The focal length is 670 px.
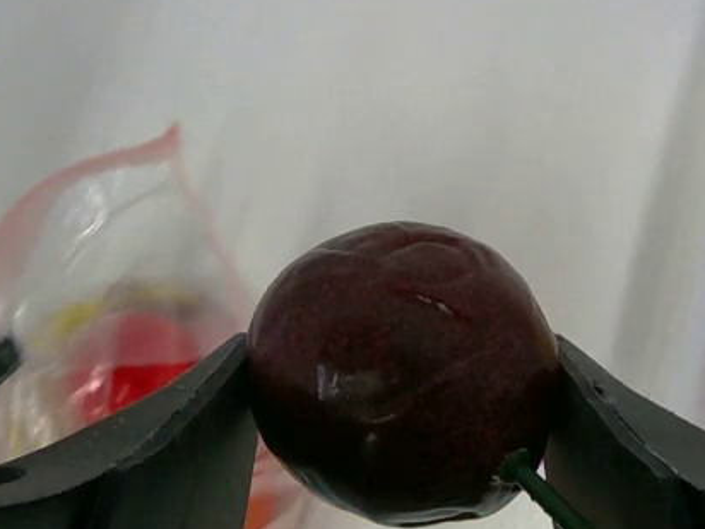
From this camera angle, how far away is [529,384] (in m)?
0.109

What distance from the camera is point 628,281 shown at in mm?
347

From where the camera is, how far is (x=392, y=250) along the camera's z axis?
0.119 m

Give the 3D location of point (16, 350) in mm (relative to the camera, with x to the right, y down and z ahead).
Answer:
(-136, 35, 285)

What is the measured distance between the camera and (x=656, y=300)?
1.113 feet

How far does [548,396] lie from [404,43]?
14.34 inches

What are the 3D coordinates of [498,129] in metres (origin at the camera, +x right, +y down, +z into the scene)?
(0.089, -0.082, 0.397)

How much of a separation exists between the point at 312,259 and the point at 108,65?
49.0 centimetres

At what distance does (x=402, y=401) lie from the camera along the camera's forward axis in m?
0.102

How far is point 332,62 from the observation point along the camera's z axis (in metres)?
0.458

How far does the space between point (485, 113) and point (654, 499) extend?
351 mm

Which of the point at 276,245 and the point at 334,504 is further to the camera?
the point at 276,245

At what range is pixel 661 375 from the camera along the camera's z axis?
33.1 cm

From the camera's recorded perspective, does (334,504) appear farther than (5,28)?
No

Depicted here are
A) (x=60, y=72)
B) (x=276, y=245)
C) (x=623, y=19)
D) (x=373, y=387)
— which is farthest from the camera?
(x=60, y=72)

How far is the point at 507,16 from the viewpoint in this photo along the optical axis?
0.411m

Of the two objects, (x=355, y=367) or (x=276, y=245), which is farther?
(x=276, y=245)

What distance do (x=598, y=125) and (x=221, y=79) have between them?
27.2cm

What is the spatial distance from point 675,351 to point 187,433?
0.988ft

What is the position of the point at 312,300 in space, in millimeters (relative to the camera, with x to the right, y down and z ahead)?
(-7, 6, 115)

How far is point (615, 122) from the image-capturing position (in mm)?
368

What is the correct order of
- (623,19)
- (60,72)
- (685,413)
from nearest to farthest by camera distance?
(685,413) → (623,19) → (60,72)
